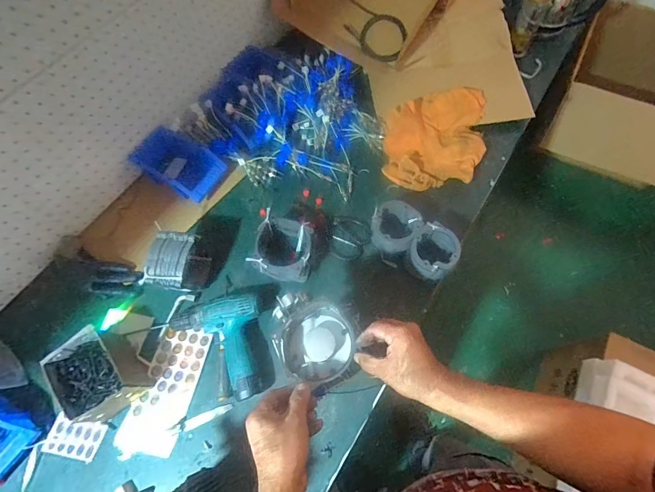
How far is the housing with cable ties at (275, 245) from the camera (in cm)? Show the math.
Edges: (246, 257), (307, 279)
Actual size ≈ 14.0 cm
Apparent size = √((307 - 246)² + (279 - 257)²) = 65 px
Focal length ≈ 360 px
Distance = focal length × actual size / apparent size = 360 × 14.0 / 65 = 77.5 cm
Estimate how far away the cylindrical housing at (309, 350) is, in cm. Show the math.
Edges: (321, 299), (321, 395)
Actual size ≈ 15.0 cm
Apparent size = 395 - 299 = 96 px
Distance = focal length × actual size / apparent size = 360 × 15.0 / 96 = 56.2 cm
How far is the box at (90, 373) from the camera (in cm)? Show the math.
Edges: (56, 404), (132, 347)
Actual size ≈ 17.6 cm
Apparent size = √((132 - 56)² + (404 - 347)²) = 95 px
Distance = focal length × actual size / apparent size = 360 × 17.6 / 95 = 66.7 cm
